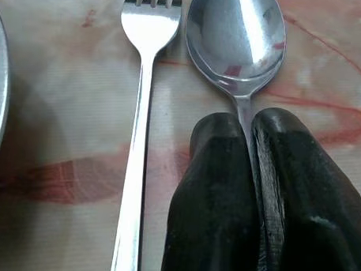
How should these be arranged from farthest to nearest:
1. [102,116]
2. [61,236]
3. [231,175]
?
[102,116] → [61,236] → [231,175]

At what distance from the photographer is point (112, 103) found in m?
0.12

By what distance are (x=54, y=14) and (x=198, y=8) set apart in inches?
2.55

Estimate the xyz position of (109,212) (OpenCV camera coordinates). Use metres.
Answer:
(-0.021, 0.023, 0.096)

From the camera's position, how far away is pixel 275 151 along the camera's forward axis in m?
0.07

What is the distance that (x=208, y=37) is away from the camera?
0.13 metres

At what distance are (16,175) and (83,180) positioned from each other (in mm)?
21

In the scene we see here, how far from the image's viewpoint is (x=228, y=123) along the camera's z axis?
0.10 meters

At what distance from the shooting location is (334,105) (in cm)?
12.0

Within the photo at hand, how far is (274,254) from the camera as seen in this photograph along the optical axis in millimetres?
67

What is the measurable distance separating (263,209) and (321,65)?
3.38 inches

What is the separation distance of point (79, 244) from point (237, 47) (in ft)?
0.31

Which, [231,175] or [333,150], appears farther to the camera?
[333,150]

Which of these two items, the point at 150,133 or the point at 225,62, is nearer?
the point at 150,133

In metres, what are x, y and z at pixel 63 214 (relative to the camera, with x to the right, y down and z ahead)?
(-0.034, 0.023, 0.095)

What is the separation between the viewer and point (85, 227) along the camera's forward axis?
93 mm

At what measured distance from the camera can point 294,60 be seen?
5.15 inches

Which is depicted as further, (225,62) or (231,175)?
(225,62)

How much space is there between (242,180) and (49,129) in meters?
0.07

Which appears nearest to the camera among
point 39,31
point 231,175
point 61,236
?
point 231,175

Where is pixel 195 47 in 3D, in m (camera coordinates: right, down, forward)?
(0.007, -0.038, 0.134)

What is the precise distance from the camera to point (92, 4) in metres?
0.15

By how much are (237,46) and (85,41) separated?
0.209 ft
